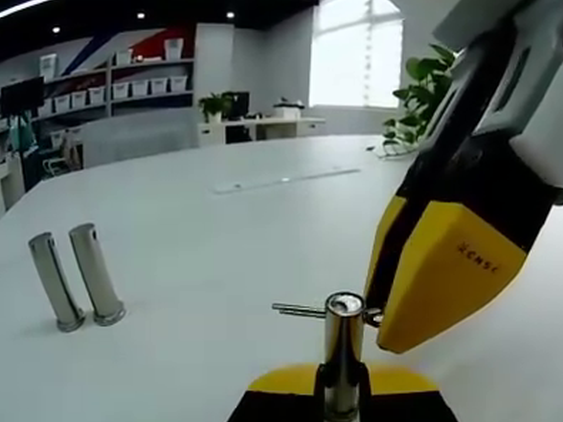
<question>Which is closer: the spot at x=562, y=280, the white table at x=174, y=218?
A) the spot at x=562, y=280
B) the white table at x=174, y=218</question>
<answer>A)</answer>
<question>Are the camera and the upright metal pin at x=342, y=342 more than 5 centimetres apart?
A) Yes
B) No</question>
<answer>A)</answer>
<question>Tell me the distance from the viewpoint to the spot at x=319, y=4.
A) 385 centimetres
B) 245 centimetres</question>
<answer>A)</answer>
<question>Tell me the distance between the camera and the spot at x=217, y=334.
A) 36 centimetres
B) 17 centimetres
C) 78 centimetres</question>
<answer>B)</answer>
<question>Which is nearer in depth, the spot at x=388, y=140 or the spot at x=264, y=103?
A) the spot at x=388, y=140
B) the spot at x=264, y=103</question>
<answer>A)</answer>
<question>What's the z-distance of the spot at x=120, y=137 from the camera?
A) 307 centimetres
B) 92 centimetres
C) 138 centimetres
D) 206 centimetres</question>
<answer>B)</answer>
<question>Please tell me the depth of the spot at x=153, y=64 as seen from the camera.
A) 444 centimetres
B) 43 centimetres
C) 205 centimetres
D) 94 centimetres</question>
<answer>A)</answer>
